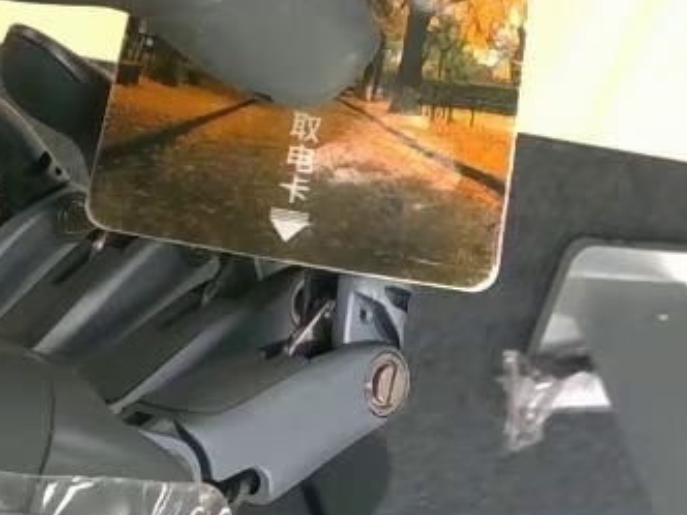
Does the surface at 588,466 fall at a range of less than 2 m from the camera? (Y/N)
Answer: Y
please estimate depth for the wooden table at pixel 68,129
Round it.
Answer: There isn't a wooden table in this view.
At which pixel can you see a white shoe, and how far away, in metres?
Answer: I can't spot any white shoe.
